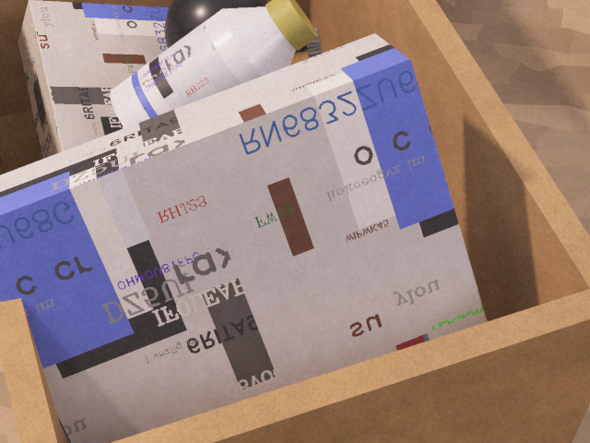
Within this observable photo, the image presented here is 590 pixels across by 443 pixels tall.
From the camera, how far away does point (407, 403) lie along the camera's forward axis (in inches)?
18.37

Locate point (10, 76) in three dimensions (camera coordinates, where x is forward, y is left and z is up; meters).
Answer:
(0.737, 0.191, 0.098)

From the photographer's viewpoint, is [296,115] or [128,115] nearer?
[296,115]

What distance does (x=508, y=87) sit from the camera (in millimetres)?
783

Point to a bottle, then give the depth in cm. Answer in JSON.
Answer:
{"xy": [215, 59], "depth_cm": 57.3}

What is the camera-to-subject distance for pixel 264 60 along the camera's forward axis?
0.58 metres

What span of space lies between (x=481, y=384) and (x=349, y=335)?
6.6cm

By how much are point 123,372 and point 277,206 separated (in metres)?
0.10

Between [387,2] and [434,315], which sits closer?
[434,315]

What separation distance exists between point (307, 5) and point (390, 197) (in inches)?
12.80

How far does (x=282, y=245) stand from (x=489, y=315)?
0.544 feet

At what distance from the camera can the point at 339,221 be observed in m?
0.49

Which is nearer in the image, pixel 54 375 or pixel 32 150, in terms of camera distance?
pixel 54 375

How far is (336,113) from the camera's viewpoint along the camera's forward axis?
0.47 metres

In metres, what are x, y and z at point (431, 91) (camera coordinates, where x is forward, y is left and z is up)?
(0.591, -0.074, 0.070)

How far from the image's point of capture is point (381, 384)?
44.6cm

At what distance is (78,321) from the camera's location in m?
0.48

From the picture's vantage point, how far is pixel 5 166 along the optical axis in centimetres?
73.5
